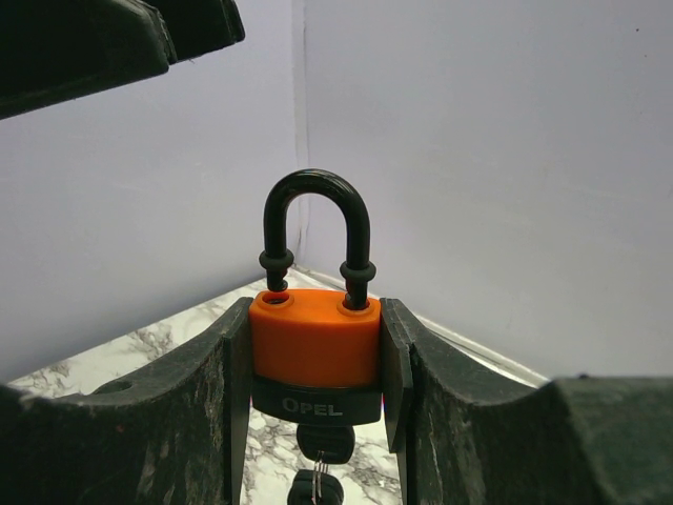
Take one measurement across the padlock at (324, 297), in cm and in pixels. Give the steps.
Real span ≈ 3.6 cm
Opposite edges: (255, 298), (367, 297)
Span in pixels = sqrt((367 - 255)^2 + (298 - 297)^2) = 112 px
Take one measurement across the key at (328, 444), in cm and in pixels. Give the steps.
Real span ≈ 2.0 cm
Opposite edges: (297, 444), (353, 445)
Span in pixels = sqrt((353 - 297)^2 + (445 - 444)^2) = 56 px
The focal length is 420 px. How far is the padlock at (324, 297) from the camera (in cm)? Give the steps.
Depth = focal length * real span / span in pixels = 420 * 3.6 / 112 = 13.5 cm
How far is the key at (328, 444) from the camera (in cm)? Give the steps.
Depth = focal length * real span / span in pixels = 420 * 2.0 / 56 = 15.0 cm
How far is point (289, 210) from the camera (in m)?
0.91
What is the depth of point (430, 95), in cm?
66.1
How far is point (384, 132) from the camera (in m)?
0.73
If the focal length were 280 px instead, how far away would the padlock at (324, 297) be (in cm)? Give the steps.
Depth = focal length * real span / span in pixels = 280 * 3.6 / 112 = 9.0 cm
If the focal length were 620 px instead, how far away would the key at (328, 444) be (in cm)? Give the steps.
Depth = focal length * real span / span in pixels = 620 * 2.0 / 56 = 22.1 cm
